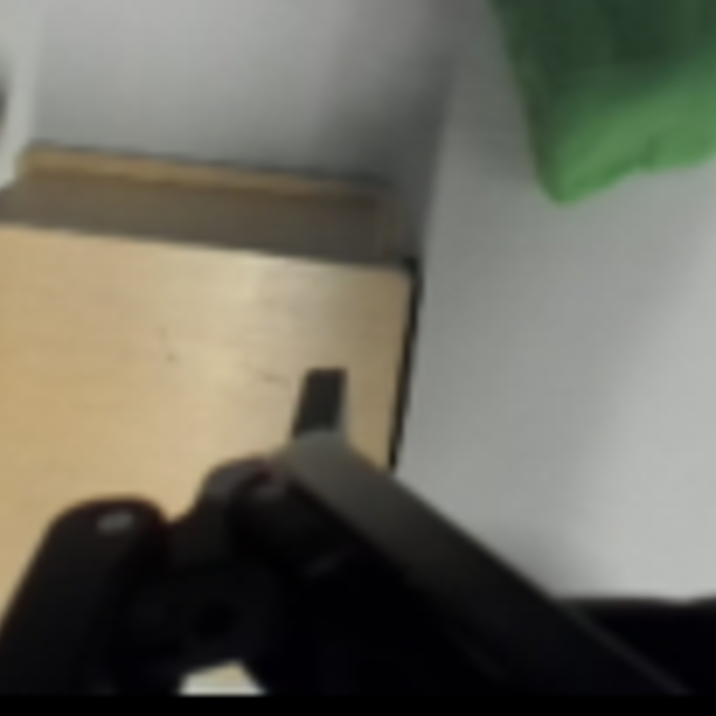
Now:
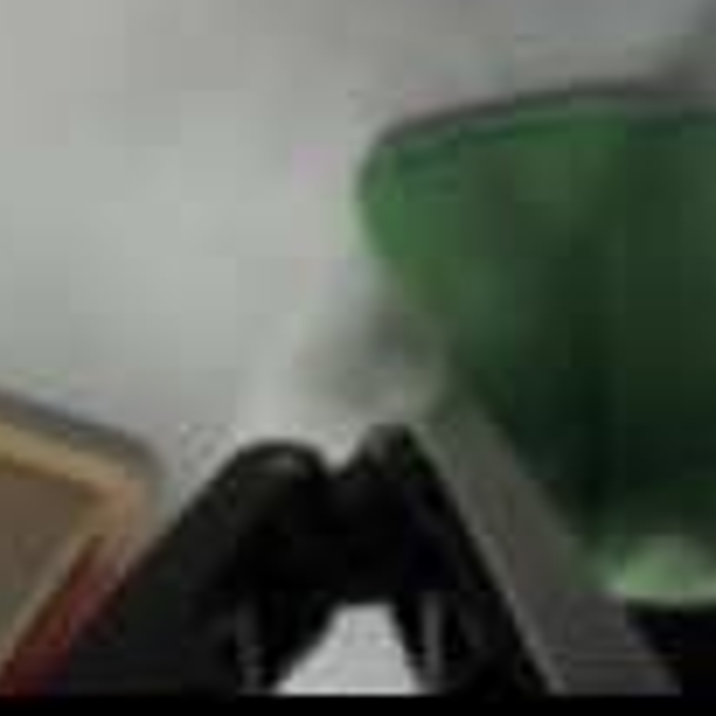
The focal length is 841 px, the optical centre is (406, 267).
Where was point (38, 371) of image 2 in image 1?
[328, 149]
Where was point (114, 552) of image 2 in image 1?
[387, 234]
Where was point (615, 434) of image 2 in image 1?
[625, 61]
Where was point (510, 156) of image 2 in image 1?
out of view
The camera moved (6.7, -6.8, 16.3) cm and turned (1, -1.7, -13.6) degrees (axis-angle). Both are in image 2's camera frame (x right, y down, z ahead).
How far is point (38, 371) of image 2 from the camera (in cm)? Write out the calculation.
Same point in image 1: (328, 149)
Lens distortion: small
Corrected for the turn = (328, 149) rotated by (-1, 1.7, 13.6) degrees = (381, 152)
Shift in x = 381 − 38 = 343 px
Pixels from centre = 381 − 406 = -25 px
Depth = (focal length × move right − pixels from centre × move ahead) ÷ shift = (841 × 6.7 − (-25) × 16.3) ÷ 343 = (5634.7 − (-407.5)) ÷ 343 = 6042.2 ÷ 343 = 17.6 cm
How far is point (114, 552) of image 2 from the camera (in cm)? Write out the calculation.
Same point in image 1: (387, 234)
Lens distortion: small
Corrected for the turn = (387, 234) rotated by (-1, 1.7, 13.6) degrees = (418, 248)
Shift in x = 418 − 114 = 304 px
Pixels from centre = 418 − 406 = 12 px
Depth = (focal length × move right − pixels from centre × move ahead) ÷ shift = (841 × 6.7 − 12 × 16.3) ÷ 304 = (5634.7 − 195.6) ÷ 304 = 5439.1 ÷ 304 = 17.9 cm
